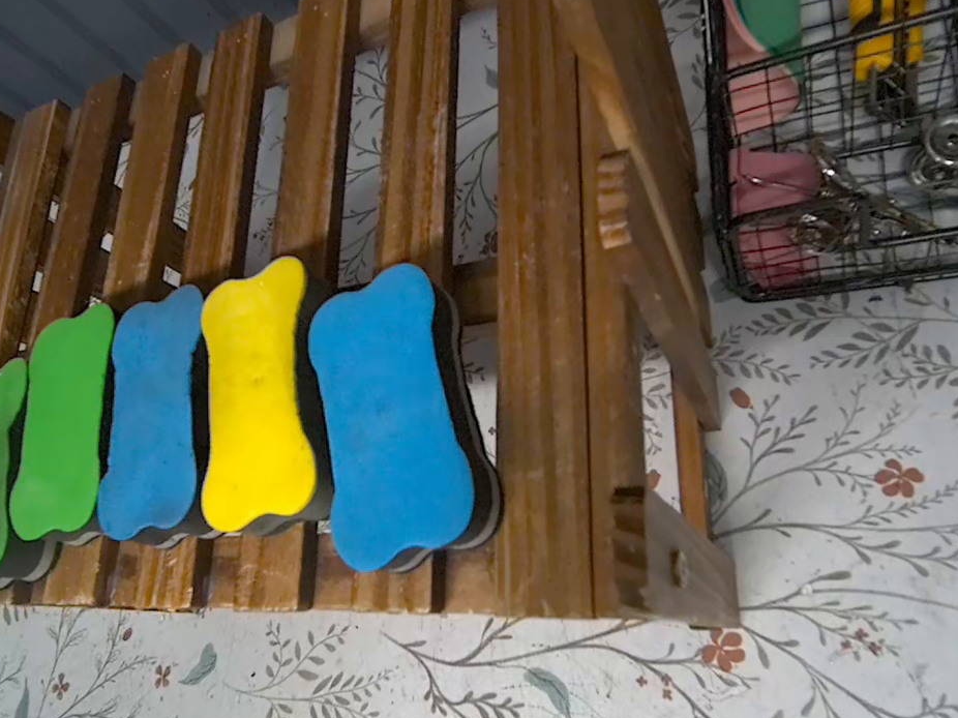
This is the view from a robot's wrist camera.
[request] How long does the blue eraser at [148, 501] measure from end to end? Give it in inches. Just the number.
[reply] 2.8
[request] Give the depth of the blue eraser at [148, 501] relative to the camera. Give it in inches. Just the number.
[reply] 8.0
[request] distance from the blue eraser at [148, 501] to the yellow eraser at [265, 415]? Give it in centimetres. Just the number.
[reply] 4.5
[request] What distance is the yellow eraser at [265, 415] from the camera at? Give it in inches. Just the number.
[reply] 7.6
